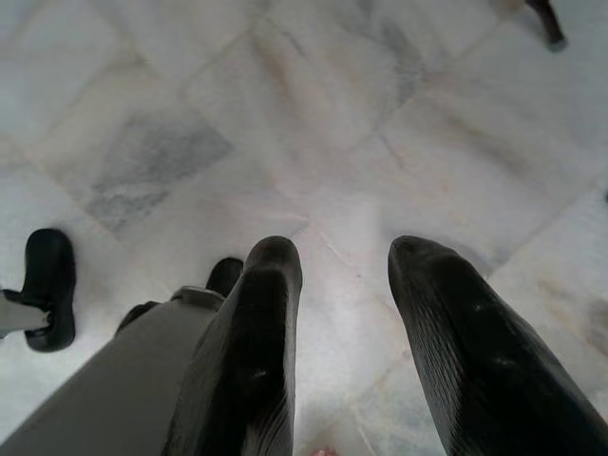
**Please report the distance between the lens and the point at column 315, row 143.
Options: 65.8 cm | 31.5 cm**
65.8 cm

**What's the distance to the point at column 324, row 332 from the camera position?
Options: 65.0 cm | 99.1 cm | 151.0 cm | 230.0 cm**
65.0 cm

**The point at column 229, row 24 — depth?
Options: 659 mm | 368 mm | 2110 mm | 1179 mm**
659 mm

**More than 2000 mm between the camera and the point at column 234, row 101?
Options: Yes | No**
No

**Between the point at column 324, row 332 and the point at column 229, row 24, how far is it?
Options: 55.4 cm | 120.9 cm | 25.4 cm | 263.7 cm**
55.4 cm

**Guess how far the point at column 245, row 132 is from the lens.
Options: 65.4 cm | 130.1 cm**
65.4 cm

